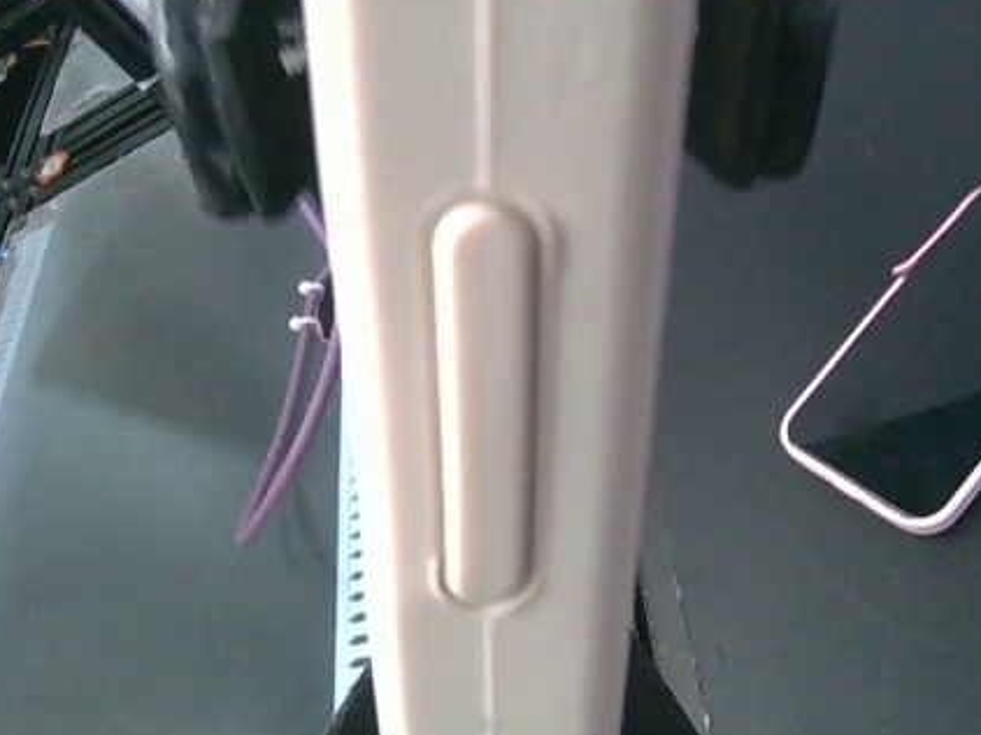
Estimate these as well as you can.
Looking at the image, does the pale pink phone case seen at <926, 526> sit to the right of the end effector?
Yes.
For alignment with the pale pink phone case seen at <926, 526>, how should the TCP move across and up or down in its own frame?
Move 15.6 cm right and 13.3 cm down.
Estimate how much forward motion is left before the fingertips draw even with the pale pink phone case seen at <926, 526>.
That'd be 20.0 cm.
